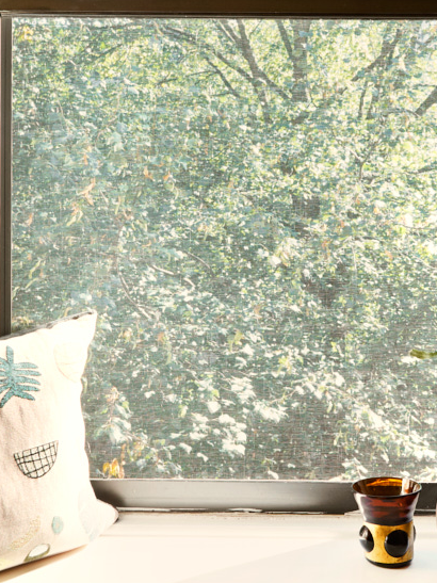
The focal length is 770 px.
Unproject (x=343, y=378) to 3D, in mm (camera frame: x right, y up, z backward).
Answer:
(254, -175, -1571)

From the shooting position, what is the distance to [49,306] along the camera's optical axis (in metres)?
1.61

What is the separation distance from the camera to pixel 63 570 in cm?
139

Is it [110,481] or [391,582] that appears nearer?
[391,582]

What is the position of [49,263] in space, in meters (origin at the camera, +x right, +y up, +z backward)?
(-0.34, 0.06, -1.60)

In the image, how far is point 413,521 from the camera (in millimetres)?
1408

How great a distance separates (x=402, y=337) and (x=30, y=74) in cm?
93

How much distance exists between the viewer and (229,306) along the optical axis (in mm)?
1574

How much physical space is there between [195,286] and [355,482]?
0.49 meters

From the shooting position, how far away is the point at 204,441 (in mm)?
1606

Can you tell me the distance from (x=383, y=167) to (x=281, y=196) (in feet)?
0.70

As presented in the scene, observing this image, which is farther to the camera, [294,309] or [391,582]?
[294,309]

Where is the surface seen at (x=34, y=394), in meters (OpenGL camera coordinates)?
(-0.33, -0.18, -1.43)

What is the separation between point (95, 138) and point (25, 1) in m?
0.30

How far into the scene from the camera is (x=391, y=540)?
4.46 ft

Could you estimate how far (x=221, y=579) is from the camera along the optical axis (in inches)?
52.7

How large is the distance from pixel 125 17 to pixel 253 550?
3.47 ft

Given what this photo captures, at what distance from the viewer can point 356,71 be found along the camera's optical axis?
4.94 ft

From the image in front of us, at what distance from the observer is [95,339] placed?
1.61 metres

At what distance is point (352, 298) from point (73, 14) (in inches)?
31.5
